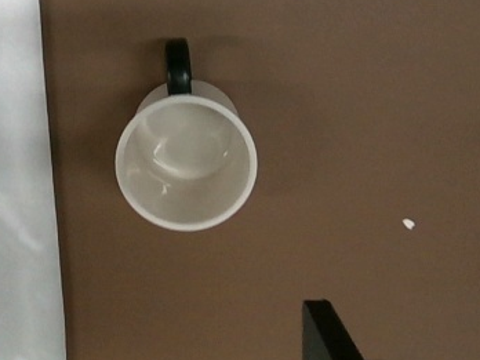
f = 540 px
how far ahead along the gripper direction is the cup at x=186, y=163
Measure in cm.
28.0 centimetres
Would the tool's pointing direction hit within 1 centimetre of the cup at x=186, y=163? Return a boolean.
false
